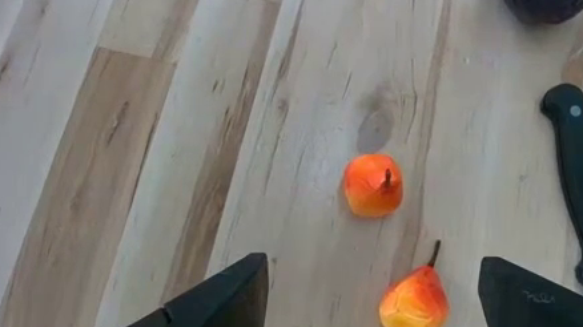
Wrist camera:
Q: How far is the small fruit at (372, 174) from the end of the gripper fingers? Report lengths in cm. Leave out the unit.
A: 9.4
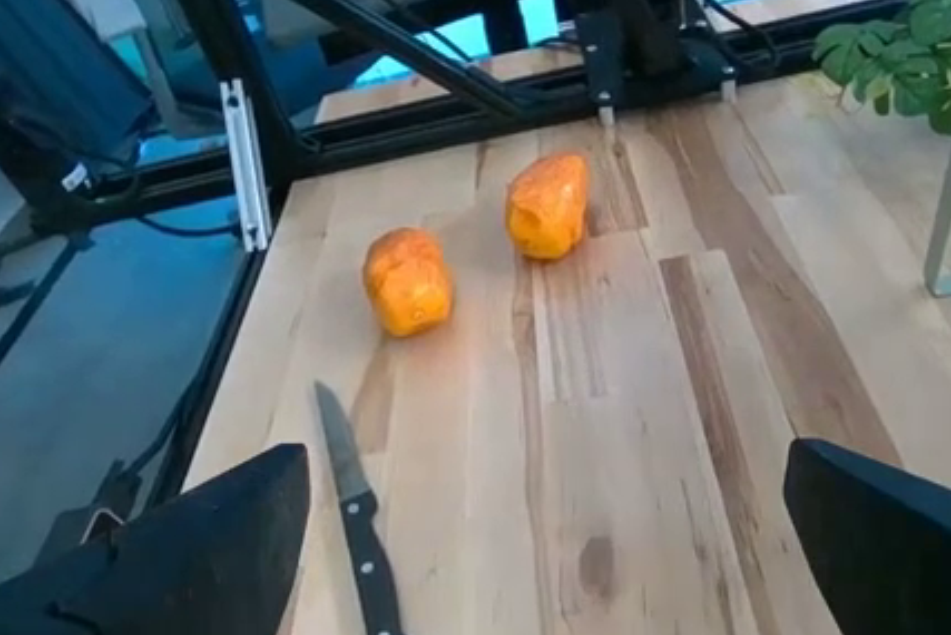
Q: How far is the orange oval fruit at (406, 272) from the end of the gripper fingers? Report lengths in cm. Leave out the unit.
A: 37.4
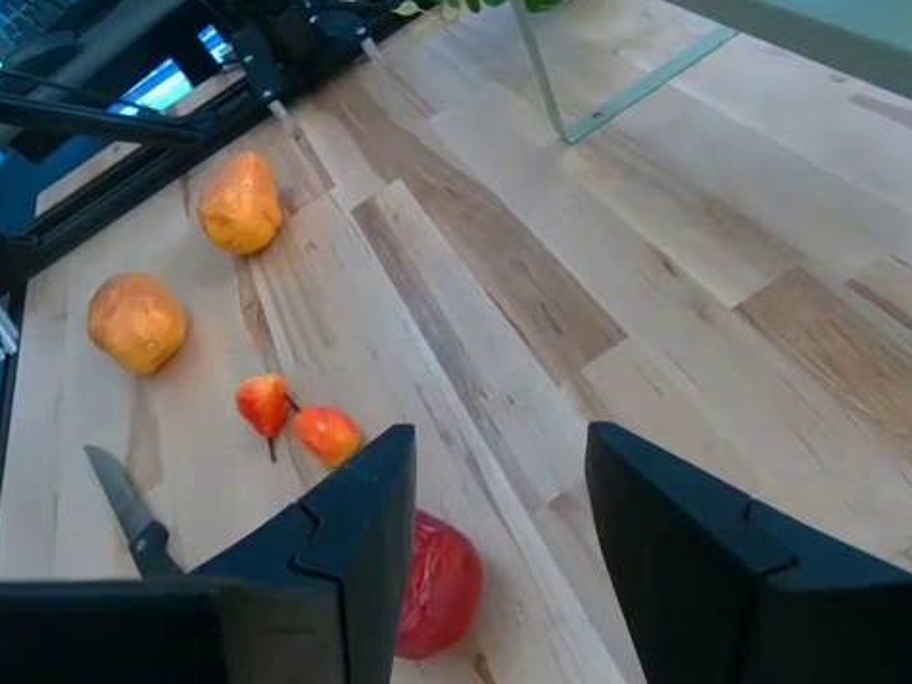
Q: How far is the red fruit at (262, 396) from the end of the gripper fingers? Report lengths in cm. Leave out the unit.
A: 27.3
